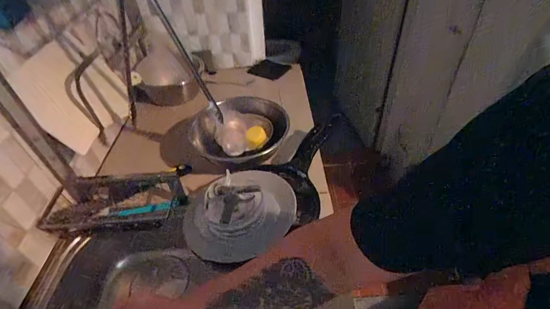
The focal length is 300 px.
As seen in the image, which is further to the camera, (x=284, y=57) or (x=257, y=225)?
(x=284, y=57)

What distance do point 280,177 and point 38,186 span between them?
1.578 ft

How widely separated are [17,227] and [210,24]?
79.6 cm

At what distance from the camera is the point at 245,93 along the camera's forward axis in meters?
1.132

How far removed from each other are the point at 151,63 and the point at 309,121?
638 mm

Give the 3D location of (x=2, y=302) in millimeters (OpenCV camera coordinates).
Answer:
(-440, 240, 504)

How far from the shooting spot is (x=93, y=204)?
659 mm

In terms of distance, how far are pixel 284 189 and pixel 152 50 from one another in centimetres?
79.6

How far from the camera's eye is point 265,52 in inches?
58.78

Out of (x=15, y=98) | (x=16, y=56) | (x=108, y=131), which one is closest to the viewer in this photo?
(x=15, y=98)

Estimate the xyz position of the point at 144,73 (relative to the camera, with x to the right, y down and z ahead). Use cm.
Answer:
(-50.7, -31.6, 120.2)

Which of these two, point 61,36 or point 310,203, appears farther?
point 61,36

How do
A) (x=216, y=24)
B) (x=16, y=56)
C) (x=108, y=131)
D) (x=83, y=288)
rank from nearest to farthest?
(x=16, y=56) → (x=83, y=288) → (x=108, y=131) → (x=216, y=24)

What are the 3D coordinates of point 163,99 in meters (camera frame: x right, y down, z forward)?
(-0.358, -0.178, 0.987)

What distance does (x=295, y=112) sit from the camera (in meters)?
1.159

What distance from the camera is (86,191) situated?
0.679 meters

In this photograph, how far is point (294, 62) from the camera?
116.6 centimetres

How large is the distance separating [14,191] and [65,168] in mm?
90

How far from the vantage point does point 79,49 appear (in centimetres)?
73.5

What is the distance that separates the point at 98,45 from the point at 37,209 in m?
0.482

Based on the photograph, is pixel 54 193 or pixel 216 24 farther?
pixel 216 24

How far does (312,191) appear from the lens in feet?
2.033

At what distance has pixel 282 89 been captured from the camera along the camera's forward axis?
1.088 metres
